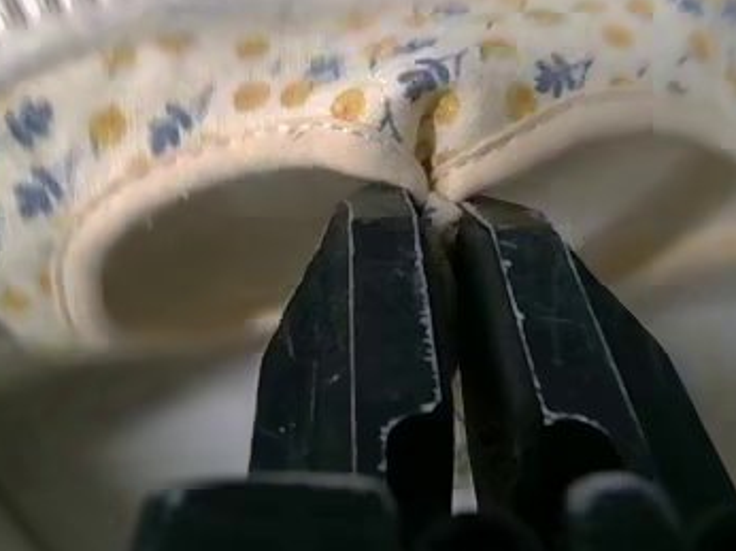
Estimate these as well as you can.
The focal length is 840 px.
the point at [188, 149] depth - 11 cm
real distance the point at [534, 9] to the point at [177, 69] - 6 cm
farther one between the point at [517, 277] and the point at [298, 86] - the point at [298, 86]
the point at [211, 98] observed depth - 11 cm
straight-line distance the point at [130, 213] to the point at [211, 98] - 2 cm
the point at [534, 9] distance from lens - 13 cm
